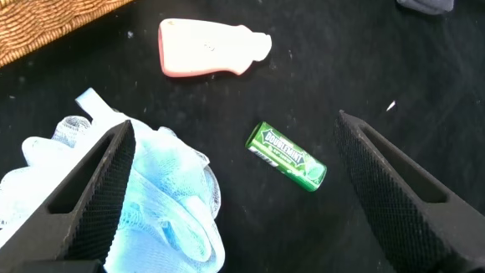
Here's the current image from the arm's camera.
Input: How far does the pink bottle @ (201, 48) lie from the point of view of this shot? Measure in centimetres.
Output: 24.9 centimetres
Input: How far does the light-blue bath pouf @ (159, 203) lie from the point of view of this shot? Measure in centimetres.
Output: 13.4 centimetres
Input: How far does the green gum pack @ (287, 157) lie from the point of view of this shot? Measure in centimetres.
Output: 25.9 centimetres
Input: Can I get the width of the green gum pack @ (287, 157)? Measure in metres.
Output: 0.030 metres
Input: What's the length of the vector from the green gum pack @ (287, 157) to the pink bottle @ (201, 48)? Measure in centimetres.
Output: 13.1 centimetres
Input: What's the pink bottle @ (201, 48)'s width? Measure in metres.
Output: 0.047 metres
